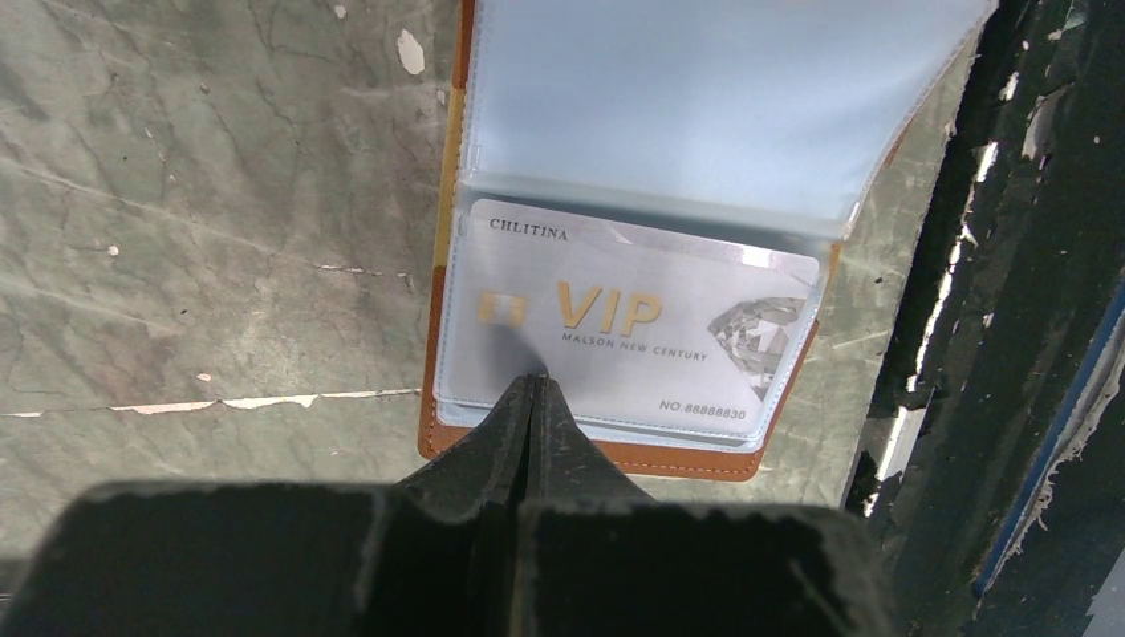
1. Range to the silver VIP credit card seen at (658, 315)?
Around 14.5 cm.
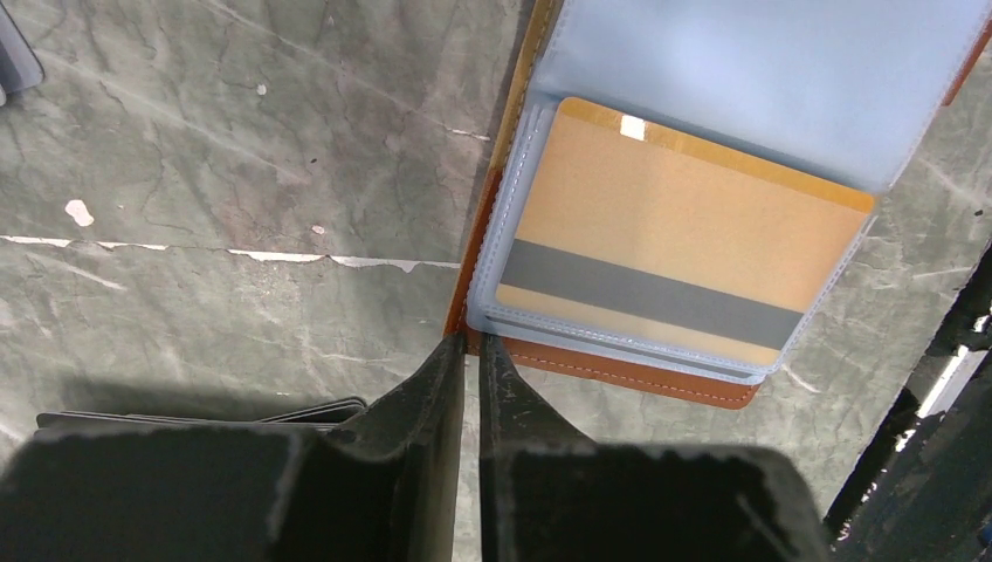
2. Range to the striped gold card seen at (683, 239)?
Around 12.9 cm.
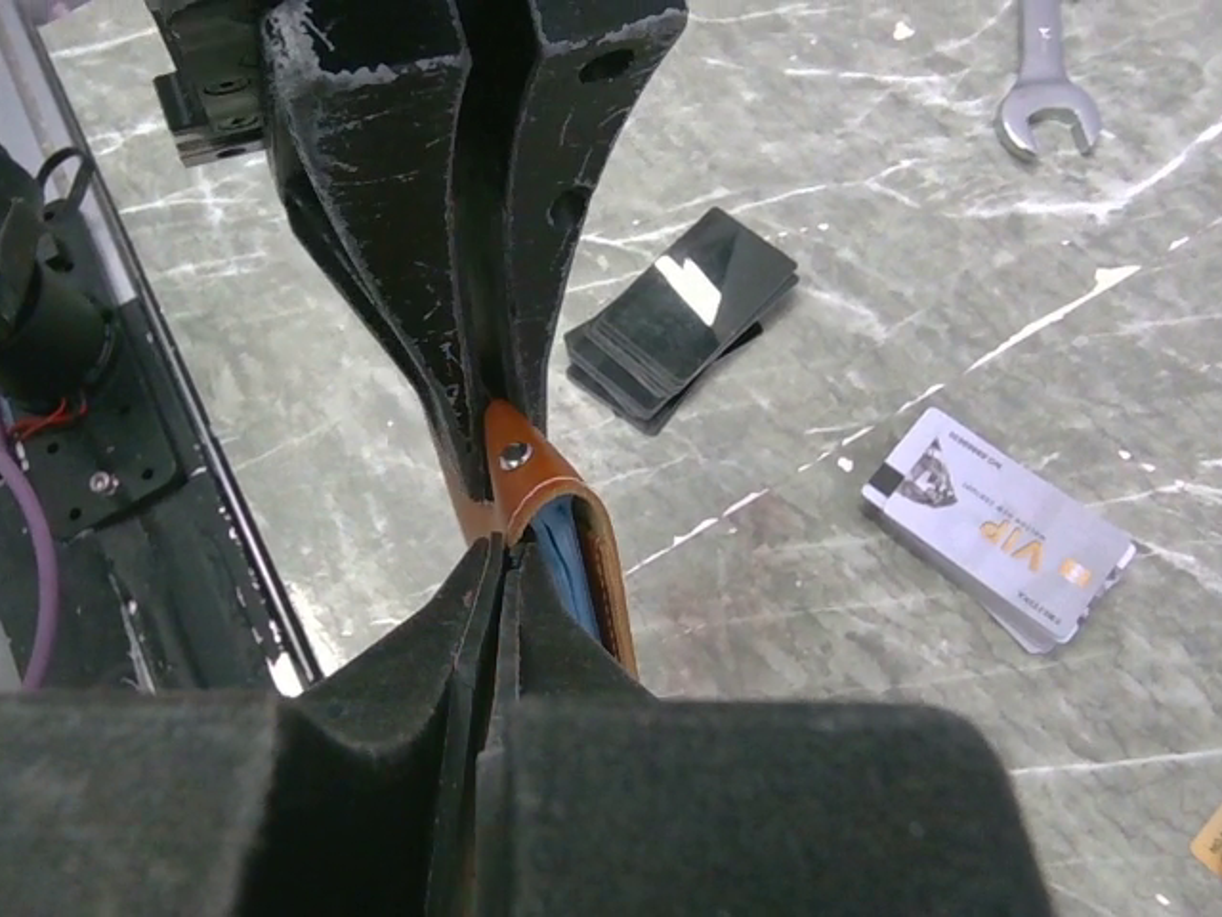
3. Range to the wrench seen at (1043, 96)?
Around 42.5 cm.
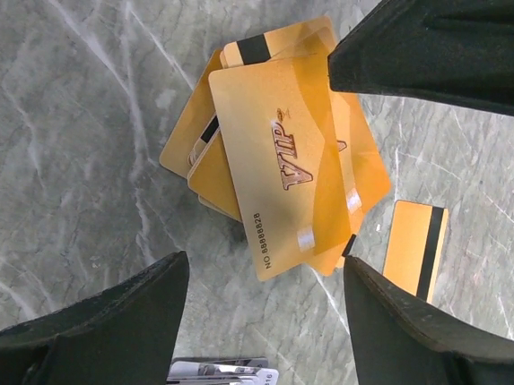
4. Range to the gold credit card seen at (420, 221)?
Around 24.5 cm.
